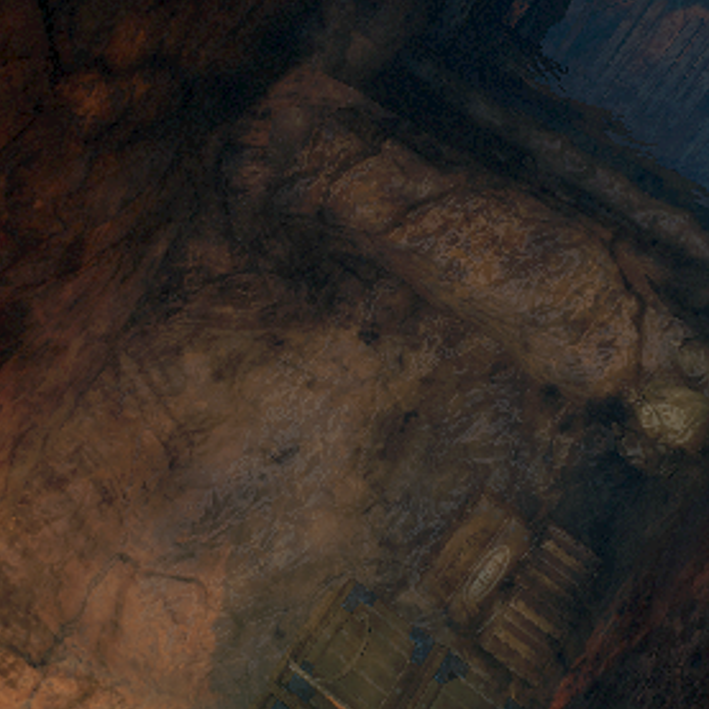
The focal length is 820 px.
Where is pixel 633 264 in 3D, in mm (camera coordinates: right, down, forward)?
(2617, -860, 7781)

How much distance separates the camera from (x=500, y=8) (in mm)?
9791

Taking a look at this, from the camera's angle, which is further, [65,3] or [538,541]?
[538,541]

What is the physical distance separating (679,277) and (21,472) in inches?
259

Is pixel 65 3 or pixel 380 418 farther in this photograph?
pixel 380 418

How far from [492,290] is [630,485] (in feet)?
8.29

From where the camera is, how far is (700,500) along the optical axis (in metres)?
6.25

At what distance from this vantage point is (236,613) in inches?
364

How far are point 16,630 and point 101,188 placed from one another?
505 cm

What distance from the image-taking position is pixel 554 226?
7.76 meters

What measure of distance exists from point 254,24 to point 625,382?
454 cm

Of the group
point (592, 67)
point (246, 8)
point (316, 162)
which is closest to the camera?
point (246, 8)

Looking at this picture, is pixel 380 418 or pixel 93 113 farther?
pixel 380 418

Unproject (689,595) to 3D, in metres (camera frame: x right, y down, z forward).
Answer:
(2.14, 1.53, 5.39)

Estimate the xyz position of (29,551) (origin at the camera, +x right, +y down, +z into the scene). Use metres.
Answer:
(-3.39, 2.03, 8.50)

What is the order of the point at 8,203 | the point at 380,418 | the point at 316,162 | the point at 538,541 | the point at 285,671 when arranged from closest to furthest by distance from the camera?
1. the point at 8,203
2. the point at 285,671
3. the point at 538,541
4. the point at 316,162
5. the point at 380,418

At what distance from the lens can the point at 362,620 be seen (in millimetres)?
6727

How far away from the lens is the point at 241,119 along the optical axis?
25.6 ft

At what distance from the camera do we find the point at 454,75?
8138 mm

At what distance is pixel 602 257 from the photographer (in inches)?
304

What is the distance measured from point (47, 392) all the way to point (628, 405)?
546 centimetres

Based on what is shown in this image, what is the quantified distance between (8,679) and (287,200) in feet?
18.1

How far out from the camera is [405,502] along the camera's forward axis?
944cm
